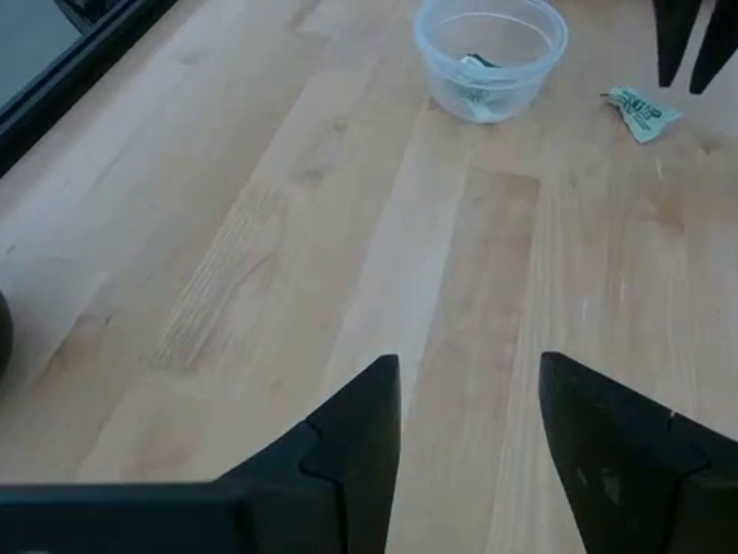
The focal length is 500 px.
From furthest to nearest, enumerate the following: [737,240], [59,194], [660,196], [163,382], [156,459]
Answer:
[59,194] > [660,196] > [737,240] > [163,382] > [156,459]

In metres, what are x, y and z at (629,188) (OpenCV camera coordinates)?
(0.174, -0.059, 0.316)

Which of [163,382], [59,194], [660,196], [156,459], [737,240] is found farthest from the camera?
[59,194]

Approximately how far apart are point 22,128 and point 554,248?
0.37 m

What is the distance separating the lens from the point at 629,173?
324mm

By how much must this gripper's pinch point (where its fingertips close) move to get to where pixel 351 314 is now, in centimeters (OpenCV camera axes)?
(-3.1, 0.1, 17.0)

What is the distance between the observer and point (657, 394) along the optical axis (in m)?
0.24

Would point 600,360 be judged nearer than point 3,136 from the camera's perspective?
Yes

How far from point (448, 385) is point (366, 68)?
27.8cm

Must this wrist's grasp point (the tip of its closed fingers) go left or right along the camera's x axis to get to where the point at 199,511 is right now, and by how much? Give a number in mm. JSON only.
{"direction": "left", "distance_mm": 33}

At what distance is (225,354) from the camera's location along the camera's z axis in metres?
0.27

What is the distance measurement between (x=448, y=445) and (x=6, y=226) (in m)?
0.30

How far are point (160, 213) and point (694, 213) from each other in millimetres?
343

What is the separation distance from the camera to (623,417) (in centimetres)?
6.9

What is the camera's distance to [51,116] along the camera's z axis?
38.8cm

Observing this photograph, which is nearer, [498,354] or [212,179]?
[498,354]

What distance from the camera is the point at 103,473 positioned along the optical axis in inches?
9.41

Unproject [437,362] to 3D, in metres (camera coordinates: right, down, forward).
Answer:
(0.036, 0.044, 0.257)

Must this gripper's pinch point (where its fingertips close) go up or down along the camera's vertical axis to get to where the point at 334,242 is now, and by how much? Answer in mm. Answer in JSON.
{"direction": "up", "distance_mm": 41}

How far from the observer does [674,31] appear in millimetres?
295

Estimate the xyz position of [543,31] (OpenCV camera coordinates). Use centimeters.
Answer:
(12.7, -17.8, 35.0)

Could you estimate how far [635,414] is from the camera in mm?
70

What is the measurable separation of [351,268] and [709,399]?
203mm

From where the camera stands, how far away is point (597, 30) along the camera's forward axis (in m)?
0.42

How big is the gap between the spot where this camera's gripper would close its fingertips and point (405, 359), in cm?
15.4

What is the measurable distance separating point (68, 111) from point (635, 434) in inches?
17.56

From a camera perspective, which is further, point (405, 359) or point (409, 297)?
point (409, 297)
